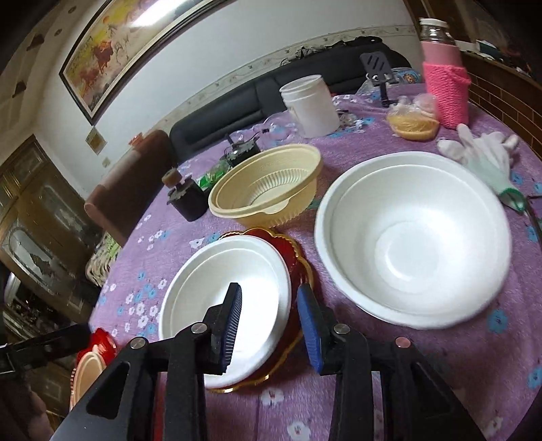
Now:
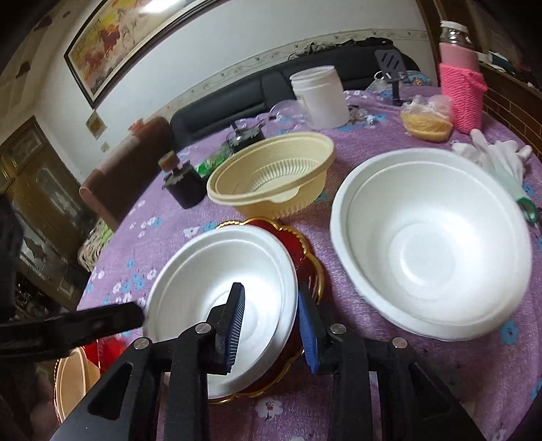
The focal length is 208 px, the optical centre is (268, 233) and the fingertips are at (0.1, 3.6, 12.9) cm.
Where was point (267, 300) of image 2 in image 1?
[266, 300]
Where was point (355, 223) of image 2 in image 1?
[340, 228]
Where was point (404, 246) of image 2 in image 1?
[389, 245]
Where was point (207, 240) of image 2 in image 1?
[211, 251]
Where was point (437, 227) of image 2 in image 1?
[420, 224]
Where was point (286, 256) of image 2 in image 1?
[280, 261]
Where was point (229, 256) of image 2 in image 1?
[232, 264]
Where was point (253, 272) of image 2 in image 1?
[253, 276]
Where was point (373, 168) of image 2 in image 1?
[357, 175]
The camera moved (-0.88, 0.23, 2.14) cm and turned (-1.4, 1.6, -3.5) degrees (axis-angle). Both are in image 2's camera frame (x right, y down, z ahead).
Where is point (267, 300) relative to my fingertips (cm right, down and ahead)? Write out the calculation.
Same point in image 1: (266, 300)
Lens distortion: small
Without the rotation = (266, 300) rotated by (1.4, -1.6, 3.5) degrees = (256, 294)
Parallax in x = 256 − 267 = -11 px
Pixels from centre = 256 − 268 = -12 px
Depth = (focal length × move right − pixels from centre × move ahead) / parallax = (208 × (-0.88) − (-12) × 2.14) / (-11) = (-183.04 − (-25.68)) / (-11) = -157.36 / (-11) = 14.3 cm
Right of the camera = (x − centre x) × depth / focal length = (267 − 268) × 14.3 / 208 = -0.1 cm
Down from the camera = (y − centre y) × depth / focal length = (300 − 233) × 14.3 / 208 = 4.6 cm
Offset = (right, down, depth) − fingertips = (-0.1, 4.6, 14.3) − (0.1, 3.6, 12.9) = (-0.2, 1.0, 1.4) cm
Is that point where the fingertips would close? maybe
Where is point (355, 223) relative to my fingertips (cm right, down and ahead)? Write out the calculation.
Same point in image 1: (340, 228)
Lens distortion: too large to triangulate
Estimated depth ≈ 13.3 cm
Right of the camera ≈ 6.0 cm
Down from the camera ≈ -0.7 cm
Offset = (right, down, depth) − fingertips = (6.0, -0.7, 13.3) − (0.1, 3.6, 12.9) = (5.9, -4.3, 0.4) cm
Is that point where the fingertips would close? no
